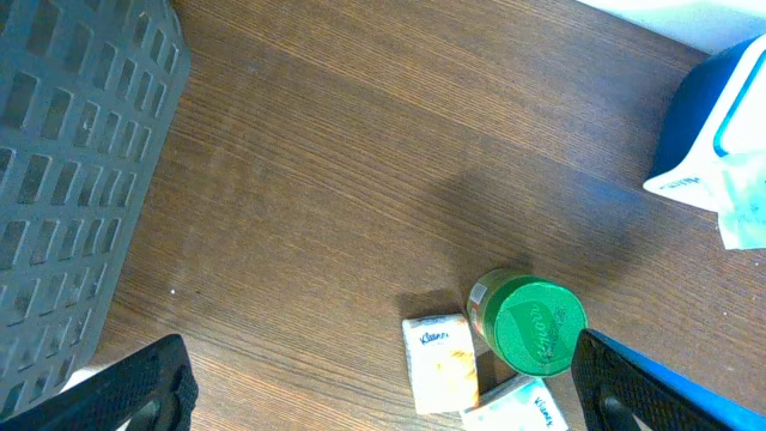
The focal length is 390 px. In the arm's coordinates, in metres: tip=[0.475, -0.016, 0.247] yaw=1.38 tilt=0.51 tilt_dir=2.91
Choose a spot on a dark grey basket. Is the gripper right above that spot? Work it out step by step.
Dark grey basket: at (93, 53)
Where the gripper would land: (374, 270)
Error right in the image ≈ -0.161 m
Error up in the image ≈ 0.131 m
Image right, in the arm's axes = (cos(yaw), sin(yaw)) = (cos(1.38), sin(1.38)) = (0.190, 0.982)
Image up, in the arm's axes = (-sin(yaw), cos(yaw)) = (-0.982, 0.190)
Move = error right · image right + error up · image up = -0.161 · (0.190, 0.982) + 0.131 · (-0.982, 0.190) = (-0.159, -0.133) m
Target = tip + move = (0.475, -0.016) + (-0.159, -0.133) = (0.316, -0.149) m
Length of the move = √((-0.159)² + (-0.133)²) = 0.207 m
Lined up (within 0.02 m)? 0.207 ≥ 0.02, so no
